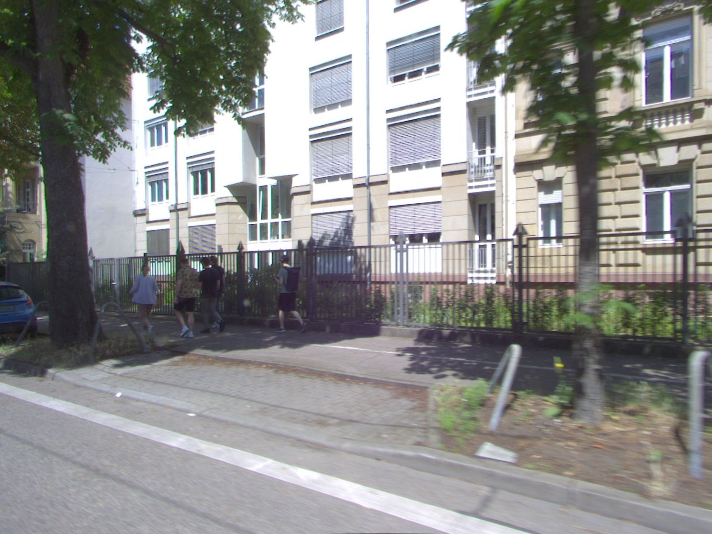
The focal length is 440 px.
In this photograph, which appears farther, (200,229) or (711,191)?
(200,229)

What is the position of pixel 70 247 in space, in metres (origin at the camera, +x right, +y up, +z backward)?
(-5.38, 0.34, -8.60)

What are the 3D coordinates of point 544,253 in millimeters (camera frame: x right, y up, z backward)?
(5859, 406, -13233)

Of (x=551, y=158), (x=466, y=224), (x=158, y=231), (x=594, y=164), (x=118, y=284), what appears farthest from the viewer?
(x=158, y=231)

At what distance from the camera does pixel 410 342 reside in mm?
8749

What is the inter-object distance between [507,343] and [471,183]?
7.85m

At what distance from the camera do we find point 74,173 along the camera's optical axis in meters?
8.72

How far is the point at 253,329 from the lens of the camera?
36.1ft

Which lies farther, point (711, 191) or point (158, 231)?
point (158, 231)

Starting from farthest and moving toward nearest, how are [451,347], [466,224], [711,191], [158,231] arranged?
[158,231], [466,224], [711,191], [451,347]

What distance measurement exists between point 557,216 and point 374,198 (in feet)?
21.6

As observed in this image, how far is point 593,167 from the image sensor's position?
3.69 metres

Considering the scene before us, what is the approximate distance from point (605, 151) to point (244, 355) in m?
6.42

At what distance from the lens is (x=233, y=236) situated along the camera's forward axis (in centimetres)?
2146

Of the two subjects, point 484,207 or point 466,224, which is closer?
point 466,224

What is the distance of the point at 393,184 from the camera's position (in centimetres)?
1651

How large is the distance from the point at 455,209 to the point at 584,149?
11299 mm

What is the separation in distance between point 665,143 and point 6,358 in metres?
10.6

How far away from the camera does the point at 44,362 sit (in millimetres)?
7630

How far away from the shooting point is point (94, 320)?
28.9ft

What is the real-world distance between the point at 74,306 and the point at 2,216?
30531 mm

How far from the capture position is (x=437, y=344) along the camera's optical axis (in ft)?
27.7

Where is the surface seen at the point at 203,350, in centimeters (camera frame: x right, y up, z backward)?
(-292, -154, -855)
